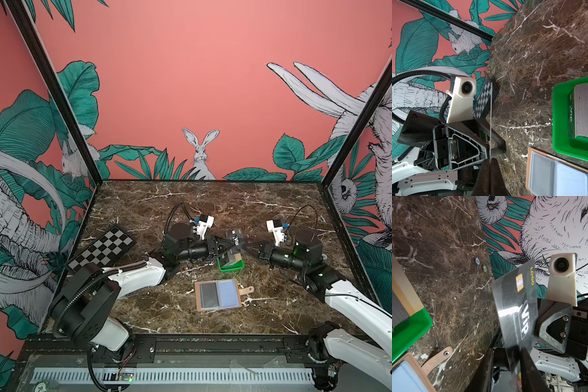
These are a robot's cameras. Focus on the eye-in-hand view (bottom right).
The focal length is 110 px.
lateral offset of the green tray at (423, 321) from the gripper fingers? Tell me briefly.
=> For the green tray at (423, 321): 13.9 centimetres left.
Would the gripper still be short of the green tray at (423, 321) after advancing 6 centimetres in the direction it points?
=> yes
